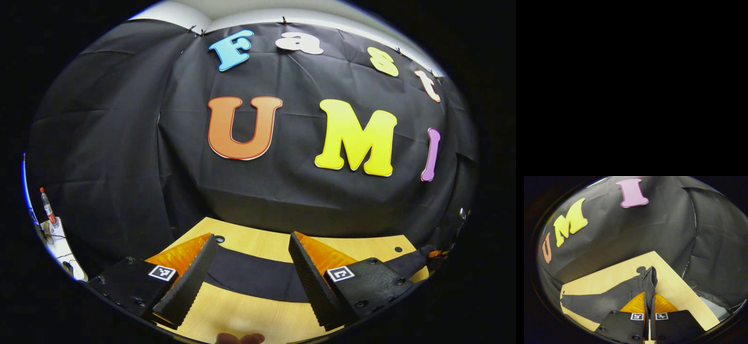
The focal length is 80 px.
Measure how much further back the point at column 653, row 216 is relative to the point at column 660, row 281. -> 12.3 centimetres
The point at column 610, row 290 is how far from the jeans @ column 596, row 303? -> 10.5 centimetres
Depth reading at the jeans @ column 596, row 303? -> 26.0 centimetres
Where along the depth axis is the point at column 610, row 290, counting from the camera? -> 31.2 centimetres
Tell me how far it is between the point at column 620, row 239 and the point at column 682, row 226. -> 49.7 centimetres
